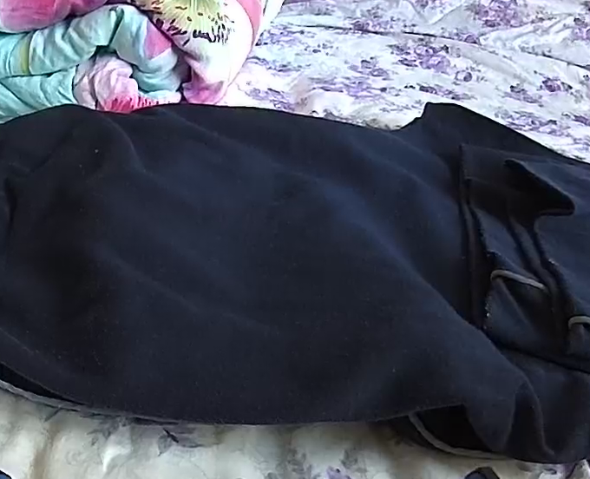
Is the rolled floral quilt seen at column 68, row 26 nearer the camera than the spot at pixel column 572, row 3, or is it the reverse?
the rolled floral quilt seen at column 68, row 26
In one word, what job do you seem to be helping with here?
Folding
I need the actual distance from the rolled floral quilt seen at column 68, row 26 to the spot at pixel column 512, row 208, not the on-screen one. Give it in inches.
11.8 inches
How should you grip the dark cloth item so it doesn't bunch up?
Pinch its edges and lift gently
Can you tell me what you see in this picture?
A black garment with one end folded over lies on a sheet with a purple floral print, next to a colorful bundled fabric with a flower pattern.
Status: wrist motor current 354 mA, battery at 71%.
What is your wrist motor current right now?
354 mA
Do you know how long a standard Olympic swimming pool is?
An Olympic swimming pool is 50 meters long.
